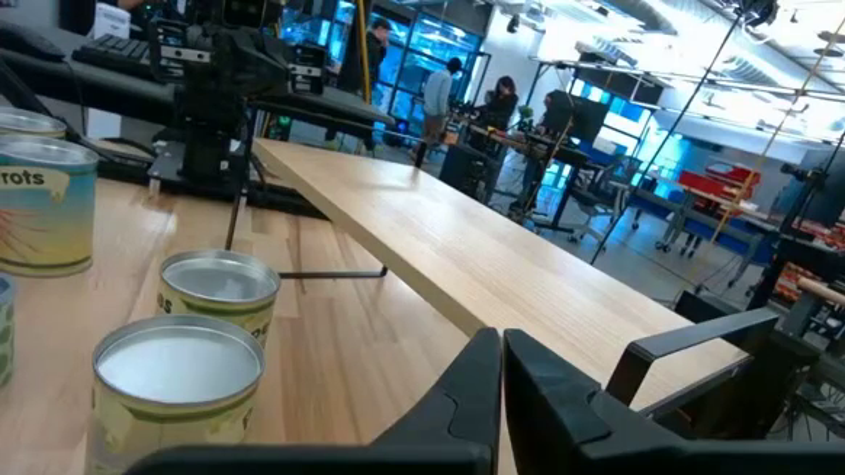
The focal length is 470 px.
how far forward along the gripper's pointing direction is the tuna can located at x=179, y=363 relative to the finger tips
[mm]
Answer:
84
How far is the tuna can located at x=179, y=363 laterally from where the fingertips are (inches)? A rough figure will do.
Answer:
5 to the left
